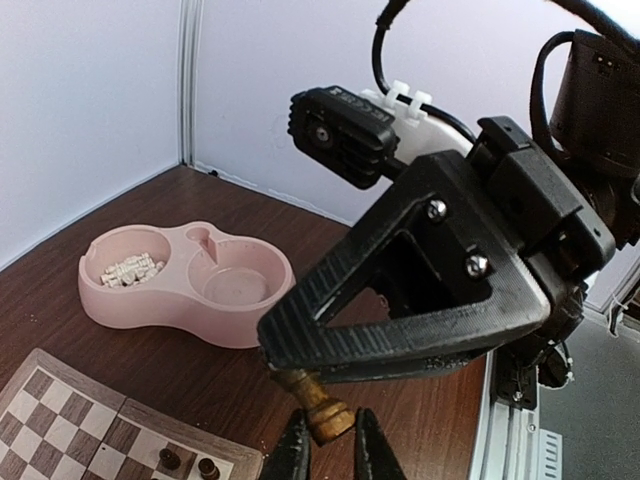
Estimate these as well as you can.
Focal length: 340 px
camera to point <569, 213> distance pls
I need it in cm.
8.4 cm
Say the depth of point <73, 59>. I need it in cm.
38.8 cm
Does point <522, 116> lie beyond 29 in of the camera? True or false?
false
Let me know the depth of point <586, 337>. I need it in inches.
18.3 in
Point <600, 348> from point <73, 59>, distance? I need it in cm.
103.4 cm
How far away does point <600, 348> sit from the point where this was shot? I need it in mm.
447 mm
